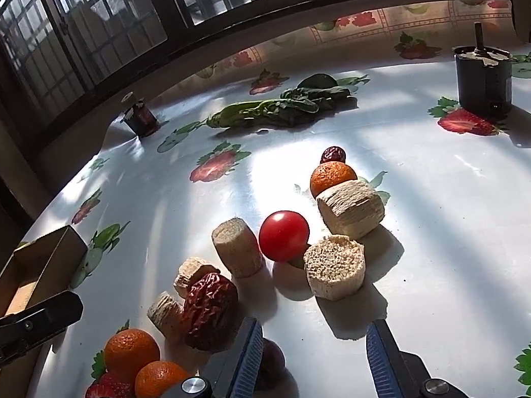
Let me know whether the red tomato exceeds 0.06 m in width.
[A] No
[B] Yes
A
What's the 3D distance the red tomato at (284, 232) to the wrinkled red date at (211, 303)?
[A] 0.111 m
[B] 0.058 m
B
